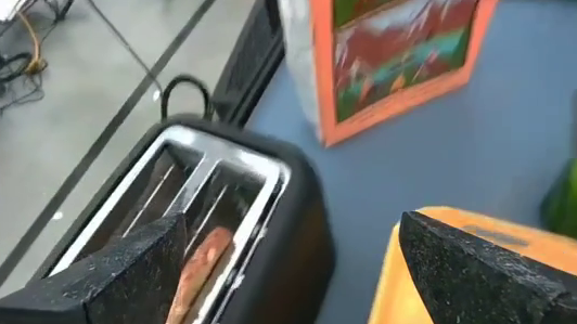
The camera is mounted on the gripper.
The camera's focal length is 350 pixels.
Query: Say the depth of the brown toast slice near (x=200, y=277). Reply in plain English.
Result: It's 7.0 inches away.
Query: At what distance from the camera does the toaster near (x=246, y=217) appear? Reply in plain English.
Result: Looks like 7.8 inches.
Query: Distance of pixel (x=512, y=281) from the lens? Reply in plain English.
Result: Looks like 2.7 inches.
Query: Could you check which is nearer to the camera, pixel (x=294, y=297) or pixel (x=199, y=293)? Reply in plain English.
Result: I'd say pixel (x=199, y=293).
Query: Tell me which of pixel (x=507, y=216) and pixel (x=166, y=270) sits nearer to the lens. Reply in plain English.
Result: Going with pixel (x=166, y=270).
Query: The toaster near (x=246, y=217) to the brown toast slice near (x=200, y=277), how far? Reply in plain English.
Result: I'd say 1.6 inches.
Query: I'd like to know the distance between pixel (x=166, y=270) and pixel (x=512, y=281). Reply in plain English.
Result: Approximately 3.0 inches.
